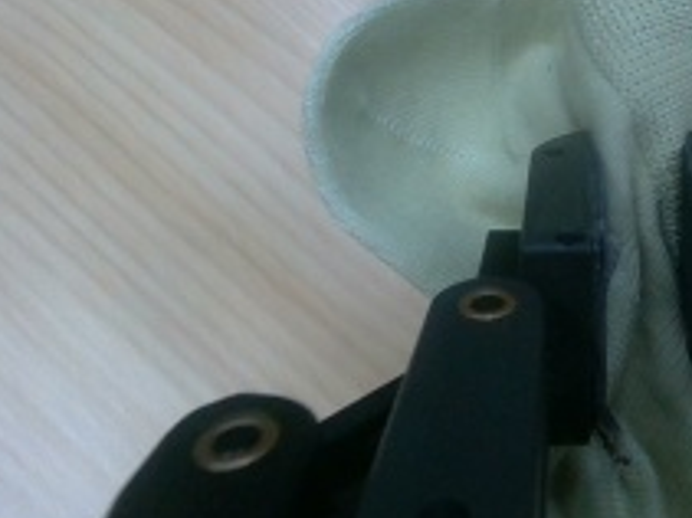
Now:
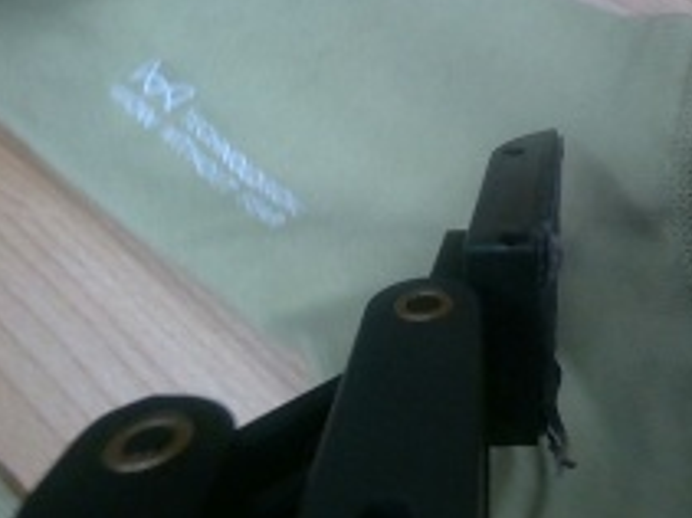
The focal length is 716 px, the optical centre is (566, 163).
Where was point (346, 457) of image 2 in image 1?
on the gripper
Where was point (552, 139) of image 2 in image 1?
on the gripper
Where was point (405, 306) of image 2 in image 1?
on the gripper
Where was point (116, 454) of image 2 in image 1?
on the gripper
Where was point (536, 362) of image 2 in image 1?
on the gripper
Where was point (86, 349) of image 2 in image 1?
out of view
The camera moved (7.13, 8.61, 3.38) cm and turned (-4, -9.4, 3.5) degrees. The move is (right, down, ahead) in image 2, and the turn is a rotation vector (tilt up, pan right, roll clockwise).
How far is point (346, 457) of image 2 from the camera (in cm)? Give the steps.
In image 1: it moves with the camera, so can't triangulate
Estimated depth ≈ 5.1 cm
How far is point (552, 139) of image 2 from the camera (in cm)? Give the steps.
In image 1: it moves with the camera, so can't triangulate
Estimated depth ≈ 9.7 cm
